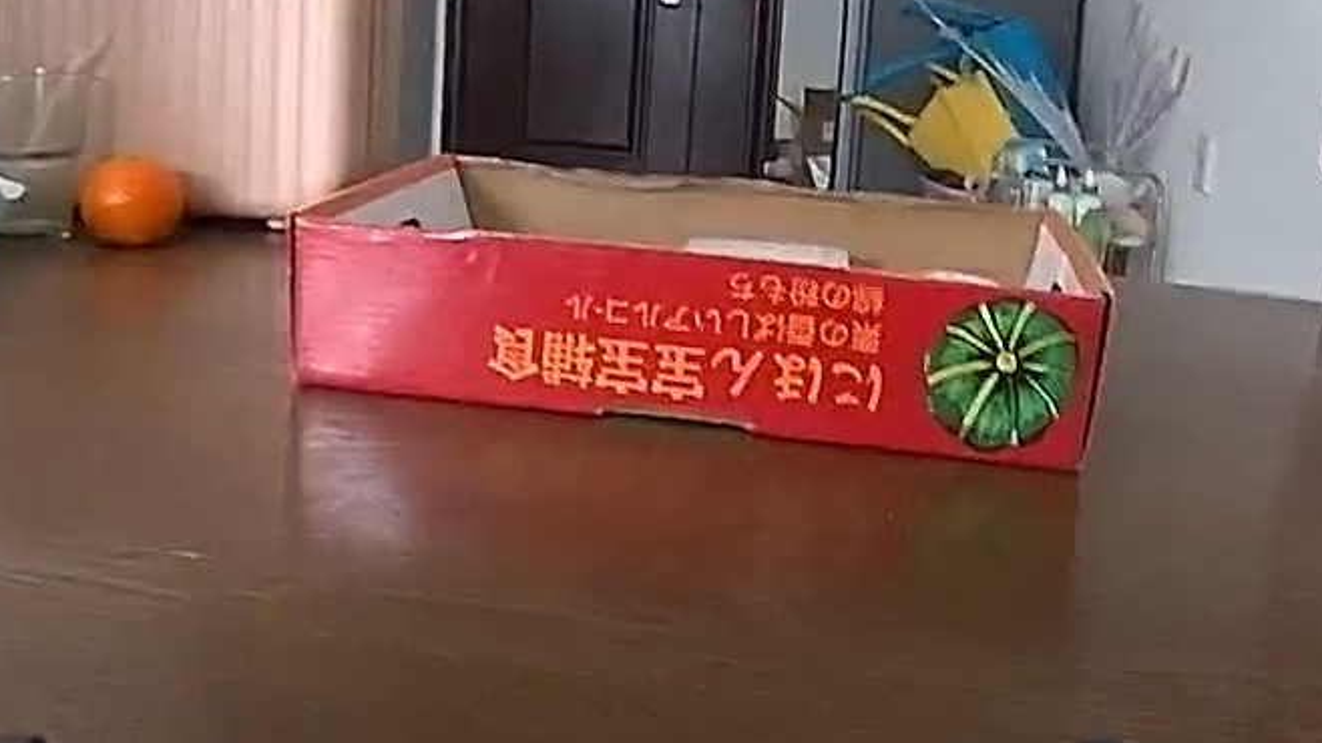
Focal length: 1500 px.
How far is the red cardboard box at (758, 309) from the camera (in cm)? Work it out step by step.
Actual size ≈ 31.2 cm
Edge pixels: (292, 261), (1103, 345)
Size in pixels = √((1103 − 292)² + (345 − 261)²) = 815 px
Distance from the camera = focal length × actual size / size in pixels = 1500 × 31.2 / 815 = 57.4 cm
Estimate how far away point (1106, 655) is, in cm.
38.9
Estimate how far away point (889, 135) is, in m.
3.246
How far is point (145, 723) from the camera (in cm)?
33.0
